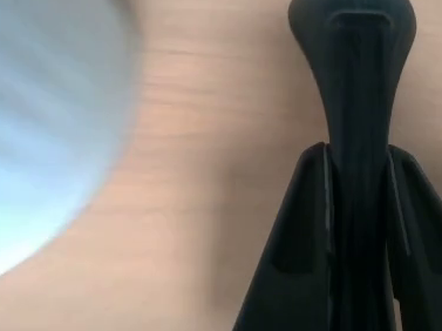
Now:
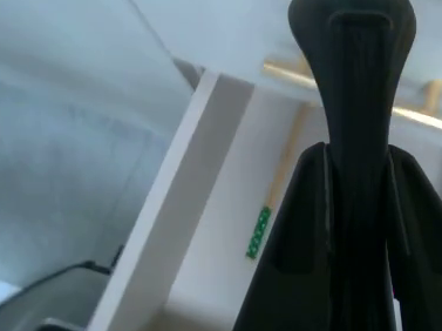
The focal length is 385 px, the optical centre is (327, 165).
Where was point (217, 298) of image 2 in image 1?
out of view
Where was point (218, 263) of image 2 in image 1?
out of view
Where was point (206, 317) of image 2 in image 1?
out of view
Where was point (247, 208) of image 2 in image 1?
out of view
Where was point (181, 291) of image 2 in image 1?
out of view
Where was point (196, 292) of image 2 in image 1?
out of view
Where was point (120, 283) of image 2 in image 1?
out of view
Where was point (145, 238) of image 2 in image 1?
out of view
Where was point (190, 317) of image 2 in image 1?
out of view
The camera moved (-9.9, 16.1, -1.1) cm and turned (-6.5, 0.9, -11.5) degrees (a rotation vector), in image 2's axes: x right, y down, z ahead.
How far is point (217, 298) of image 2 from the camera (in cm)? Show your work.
Match in image 1: out of view, so can't triangulate
Estimated depth ≈ 52.9 cm
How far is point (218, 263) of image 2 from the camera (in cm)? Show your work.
Match in image 1: out of view, so can't triangulate
Estimated depth ≈ 53.4 cm
